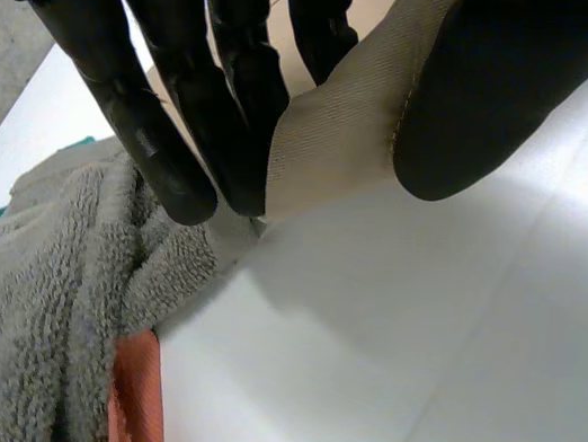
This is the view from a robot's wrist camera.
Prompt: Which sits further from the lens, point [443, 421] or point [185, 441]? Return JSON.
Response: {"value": "point [185, 441]"}

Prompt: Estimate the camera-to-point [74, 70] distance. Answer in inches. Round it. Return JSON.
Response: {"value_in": 17}

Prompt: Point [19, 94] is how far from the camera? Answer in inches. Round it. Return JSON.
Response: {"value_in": 20}

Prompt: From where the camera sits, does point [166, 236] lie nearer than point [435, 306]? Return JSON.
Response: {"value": false}

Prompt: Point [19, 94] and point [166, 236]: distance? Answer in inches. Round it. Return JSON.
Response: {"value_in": 17}

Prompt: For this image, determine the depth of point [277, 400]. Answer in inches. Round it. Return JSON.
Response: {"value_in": 6}

